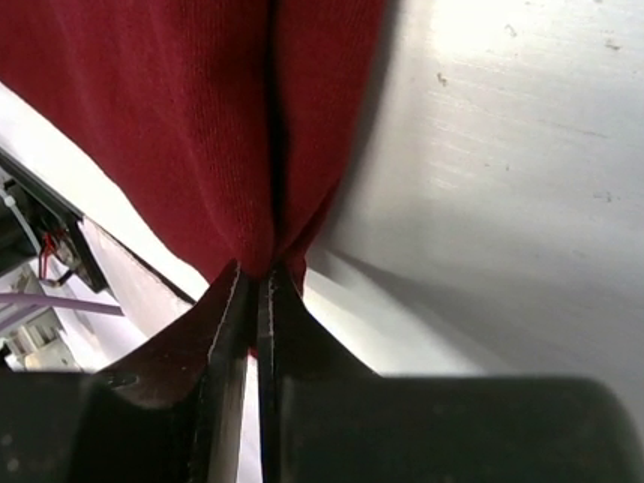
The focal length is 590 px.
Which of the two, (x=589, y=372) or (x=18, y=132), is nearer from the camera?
(x=589, y=372)

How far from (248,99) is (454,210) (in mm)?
46

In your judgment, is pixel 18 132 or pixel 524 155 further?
pixel 18 132

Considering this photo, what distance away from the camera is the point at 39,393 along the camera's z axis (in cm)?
3.2

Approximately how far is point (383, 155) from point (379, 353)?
0.067m

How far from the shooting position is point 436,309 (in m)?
0.137

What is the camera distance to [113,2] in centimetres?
14.4

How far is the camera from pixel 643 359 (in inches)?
3.98

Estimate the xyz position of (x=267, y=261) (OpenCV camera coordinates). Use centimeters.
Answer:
(-1.2, 0.4, 13.0)

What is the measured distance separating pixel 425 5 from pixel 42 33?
0.169m

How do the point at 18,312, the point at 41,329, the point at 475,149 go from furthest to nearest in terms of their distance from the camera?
the point at 41,329 → the point at 18,312 → the point at 475,149

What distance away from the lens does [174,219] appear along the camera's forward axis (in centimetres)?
17.5

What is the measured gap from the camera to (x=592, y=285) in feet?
0.330

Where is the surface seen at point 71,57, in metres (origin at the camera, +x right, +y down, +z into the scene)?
(-0.085, -0.062, 0.191)

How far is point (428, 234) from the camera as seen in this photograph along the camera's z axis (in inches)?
4.92

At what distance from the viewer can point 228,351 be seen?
0.090 metres

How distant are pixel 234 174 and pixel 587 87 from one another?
6.6 cm

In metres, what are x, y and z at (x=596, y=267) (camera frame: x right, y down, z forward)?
(0.044, 0.004, 0.098)

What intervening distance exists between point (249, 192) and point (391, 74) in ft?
0.122

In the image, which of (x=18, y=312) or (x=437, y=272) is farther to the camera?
(x=18, y=312)

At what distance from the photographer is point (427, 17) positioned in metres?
0.096

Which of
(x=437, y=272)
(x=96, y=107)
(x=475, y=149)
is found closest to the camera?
(x=475, y=149)

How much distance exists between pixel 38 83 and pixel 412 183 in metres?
0.178
